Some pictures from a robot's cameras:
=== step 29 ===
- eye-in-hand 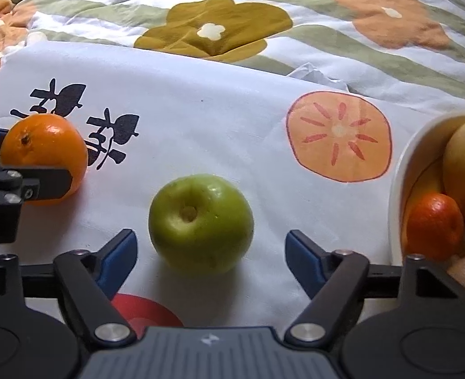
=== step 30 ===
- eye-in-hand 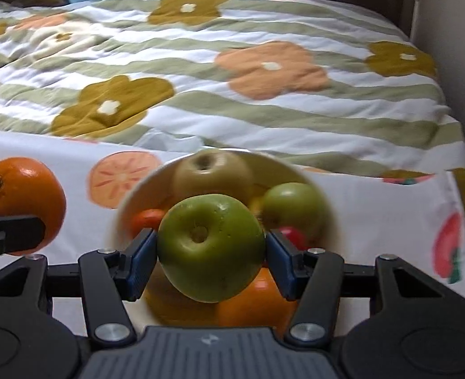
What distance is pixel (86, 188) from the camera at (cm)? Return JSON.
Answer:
{"value_cm": 33.9}
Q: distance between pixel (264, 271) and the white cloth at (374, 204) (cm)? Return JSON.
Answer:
{"value_cm": 16.3}
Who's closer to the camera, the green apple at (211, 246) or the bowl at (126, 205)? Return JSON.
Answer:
{"value": "green apple"}
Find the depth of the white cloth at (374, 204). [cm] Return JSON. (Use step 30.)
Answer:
{"value_cm": 32.6}
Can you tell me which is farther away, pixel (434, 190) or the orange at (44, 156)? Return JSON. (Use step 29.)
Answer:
{"value": "pixel (434, 190)"}
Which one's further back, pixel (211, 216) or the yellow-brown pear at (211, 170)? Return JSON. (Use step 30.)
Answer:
{"value": "yellow-brown pear at (211, 170)"}
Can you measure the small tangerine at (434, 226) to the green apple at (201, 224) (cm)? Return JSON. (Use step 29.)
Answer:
{"value_cm": 12.5}
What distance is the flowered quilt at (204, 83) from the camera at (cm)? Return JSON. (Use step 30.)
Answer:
{"value_cm": 75.3}
